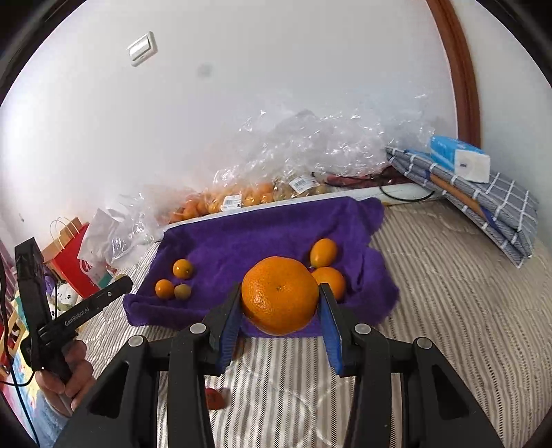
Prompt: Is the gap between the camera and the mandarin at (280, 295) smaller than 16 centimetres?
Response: Yes.

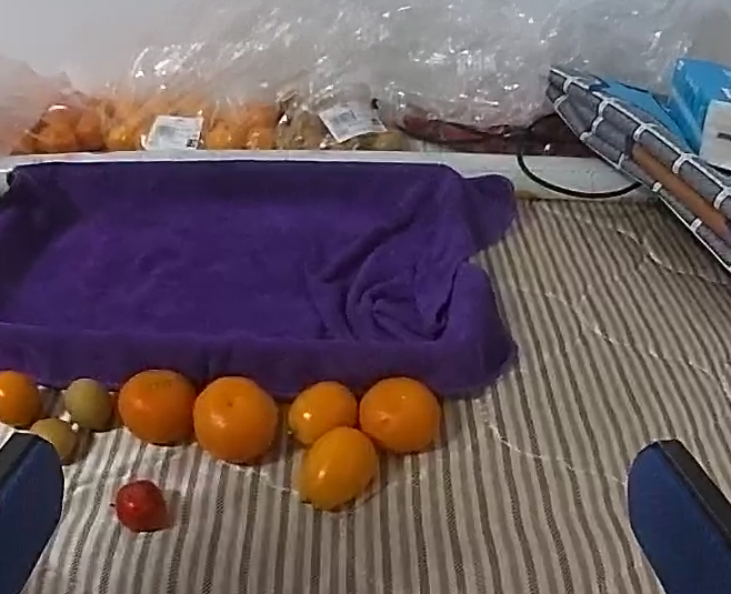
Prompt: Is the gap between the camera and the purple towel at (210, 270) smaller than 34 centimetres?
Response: No.

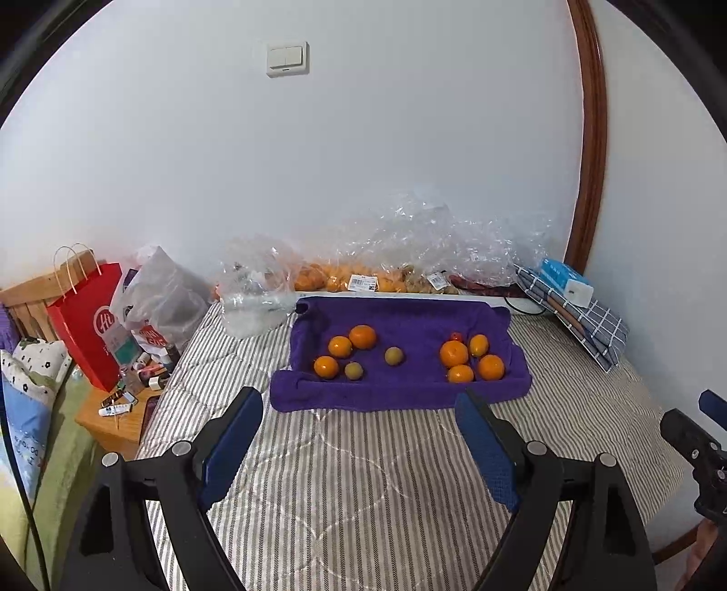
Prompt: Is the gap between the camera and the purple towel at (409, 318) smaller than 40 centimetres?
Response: No.

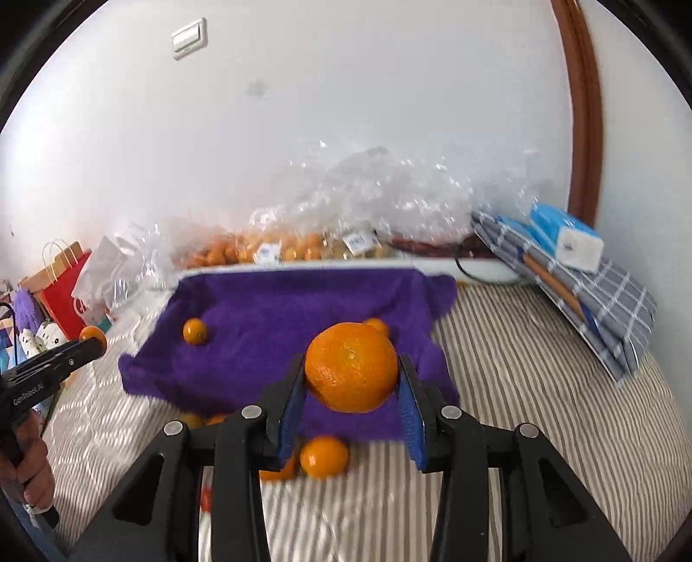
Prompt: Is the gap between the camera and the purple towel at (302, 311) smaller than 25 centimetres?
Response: No.

